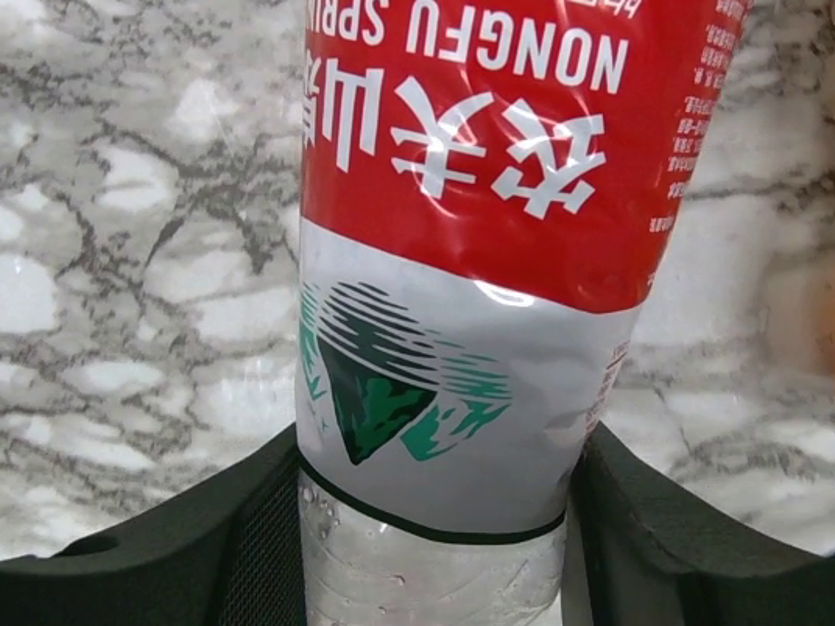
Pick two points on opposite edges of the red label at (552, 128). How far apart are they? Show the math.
Physical size ≈ 5.3 cm
Edge pixels: (303, 124), (704, 132)
Size in pixels = √((704 − 303)² + (132 − 124)²) = 401 px
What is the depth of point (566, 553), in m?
0.116
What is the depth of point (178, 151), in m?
0.156
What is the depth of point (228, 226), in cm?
16.1
